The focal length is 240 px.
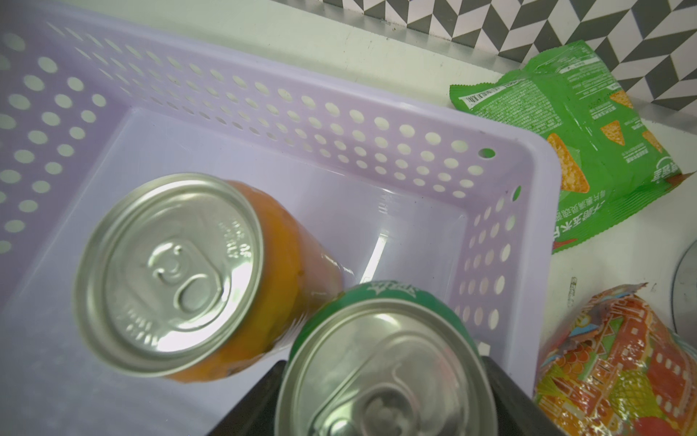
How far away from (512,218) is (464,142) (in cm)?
4.6

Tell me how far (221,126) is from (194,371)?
7.66 inches

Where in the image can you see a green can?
[385,362]

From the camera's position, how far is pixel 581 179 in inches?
6.77

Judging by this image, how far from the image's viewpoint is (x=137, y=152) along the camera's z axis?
0.215 meters

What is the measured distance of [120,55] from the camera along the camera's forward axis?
0.545ft

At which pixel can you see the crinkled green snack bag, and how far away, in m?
(572, 144), 0.180 m

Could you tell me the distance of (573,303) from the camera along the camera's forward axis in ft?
0.588

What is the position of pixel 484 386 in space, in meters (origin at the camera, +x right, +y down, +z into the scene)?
(0.031, 0.040, 0.066)

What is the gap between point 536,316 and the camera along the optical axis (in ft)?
0.346

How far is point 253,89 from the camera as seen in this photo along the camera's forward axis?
0.153 m

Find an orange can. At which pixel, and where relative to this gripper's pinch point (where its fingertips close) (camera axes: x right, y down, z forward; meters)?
(169,271), offset (-0.063, -0.038, -0.019)

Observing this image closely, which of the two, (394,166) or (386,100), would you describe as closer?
(386,100)

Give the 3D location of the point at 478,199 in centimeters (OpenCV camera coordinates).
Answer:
(7.8, -2.0, 17.3)

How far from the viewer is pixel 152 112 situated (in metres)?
0.221

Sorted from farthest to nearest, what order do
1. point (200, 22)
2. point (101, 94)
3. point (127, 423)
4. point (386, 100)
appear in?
point (200, 22) > point (101, 94) > point (127, 423) > point (386, 100)

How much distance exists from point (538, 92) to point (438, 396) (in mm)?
221

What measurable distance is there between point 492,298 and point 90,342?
6.12 inches

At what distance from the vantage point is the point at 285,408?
0.210ft

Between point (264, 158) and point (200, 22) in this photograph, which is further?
point (200, 22)
